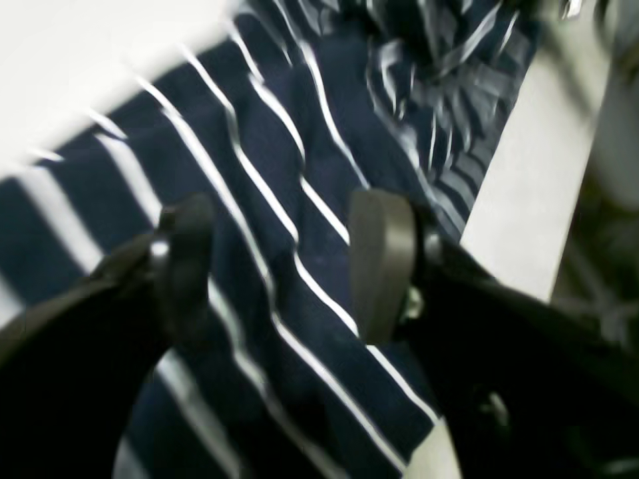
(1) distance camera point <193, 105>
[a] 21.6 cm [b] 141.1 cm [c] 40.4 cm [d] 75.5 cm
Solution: [a] 21.6 cm
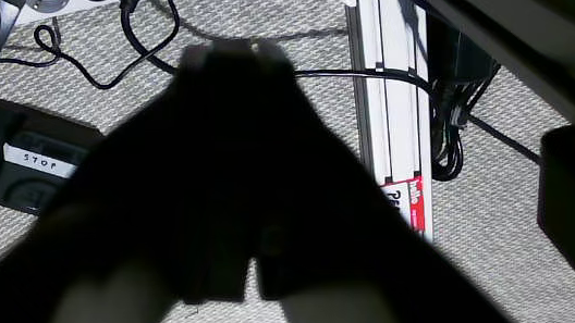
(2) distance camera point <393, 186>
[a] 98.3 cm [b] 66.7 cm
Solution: [b] 66.7 cm
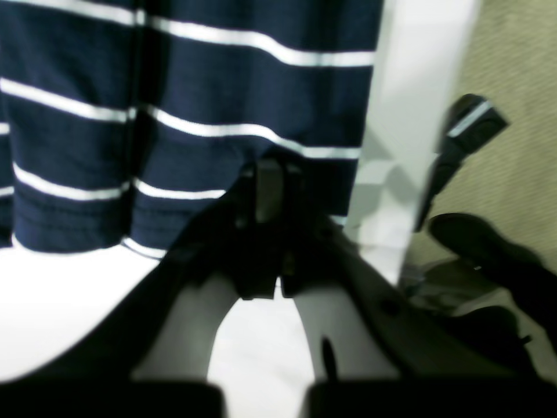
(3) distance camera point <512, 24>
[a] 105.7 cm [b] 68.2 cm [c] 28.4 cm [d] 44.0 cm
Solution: [b] 68.2 cm
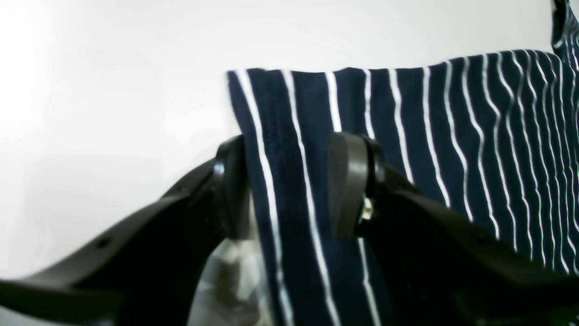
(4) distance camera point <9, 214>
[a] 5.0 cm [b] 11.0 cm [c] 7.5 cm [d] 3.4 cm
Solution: [b] 11.0 cm
